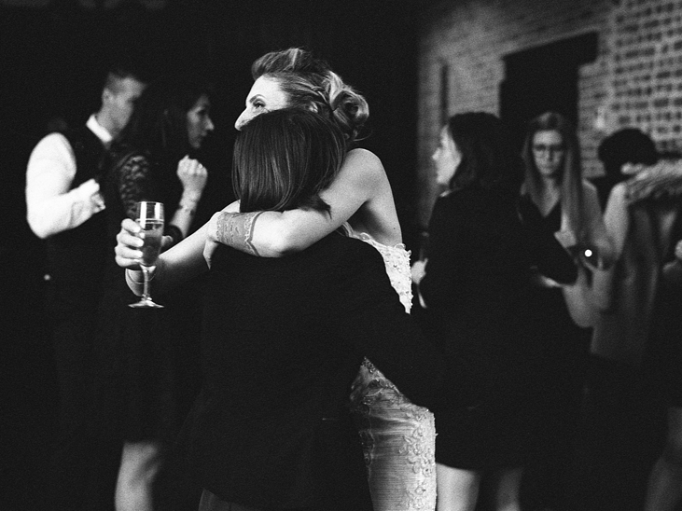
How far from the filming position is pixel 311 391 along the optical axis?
1.47 m

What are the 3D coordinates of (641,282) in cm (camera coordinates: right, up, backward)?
(136, -12, -416)

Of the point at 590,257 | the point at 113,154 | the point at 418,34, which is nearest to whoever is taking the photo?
the point at 113,154

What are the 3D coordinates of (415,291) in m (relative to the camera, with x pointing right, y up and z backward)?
(0.31, -0.15, -3.85)

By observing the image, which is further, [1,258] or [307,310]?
[1,258]

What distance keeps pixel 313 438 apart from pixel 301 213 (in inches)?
14.3

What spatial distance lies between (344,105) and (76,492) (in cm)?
190

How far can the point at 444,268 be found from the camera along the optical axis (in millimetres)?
2566

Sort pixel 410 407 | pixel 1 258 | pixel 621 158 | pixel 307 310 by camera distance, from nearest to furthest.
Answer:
pixel 307 310, pixel 410 407, pixel 621 158, pixel 1 258

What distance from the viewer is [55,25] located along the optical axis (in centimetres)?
920

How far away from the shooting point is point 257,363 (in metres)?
1.47

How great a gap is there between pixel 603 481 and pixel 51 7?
24.1 ft

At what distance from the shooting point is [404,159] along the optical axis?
1072 centimetres

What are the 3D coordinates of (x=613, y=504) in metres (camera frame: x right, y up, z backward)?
(1.08, -0.99, -3.65)

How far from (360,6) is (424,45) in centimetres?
87

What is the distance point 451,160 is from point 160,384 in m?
1.06

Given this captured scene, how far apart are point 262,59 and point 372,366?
0.70 metres

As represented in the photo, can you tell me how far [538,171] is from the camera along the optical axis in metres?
3.65

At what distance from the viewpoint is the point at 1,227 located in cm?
650

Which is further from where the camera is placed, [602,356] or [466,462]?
[602,356]

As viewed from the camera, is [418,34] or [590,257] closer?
[590,257]

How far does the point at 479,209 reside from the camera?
2599mm

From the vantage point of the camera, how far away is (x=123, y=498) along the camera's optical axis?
8.49ft
